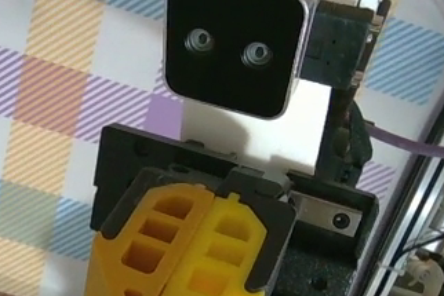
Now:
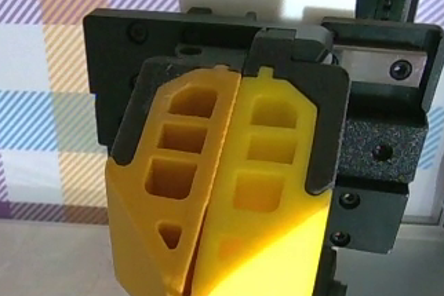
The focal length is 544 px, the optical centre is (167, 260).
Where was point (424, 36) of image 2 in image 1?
moved
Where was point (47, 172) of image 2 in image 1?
out of view
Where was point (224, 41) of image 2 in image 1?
moved
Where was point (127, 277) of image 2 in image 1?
moved
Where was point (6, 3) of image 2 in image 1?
out of view
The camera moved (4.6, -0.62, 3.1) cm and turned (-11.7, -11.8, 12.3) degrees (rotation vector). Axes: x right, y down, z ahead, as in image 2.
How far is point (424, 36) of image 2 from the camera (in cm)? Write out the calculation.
Same point in image 1: it moved, so can't triangulate
Depth by eye ≈ 14.6 cm
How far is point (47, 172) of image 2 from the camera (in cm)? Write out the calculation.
Same point in image 1: out of view, so can't triangulate
Depth by eye ≈ 81.5 cm
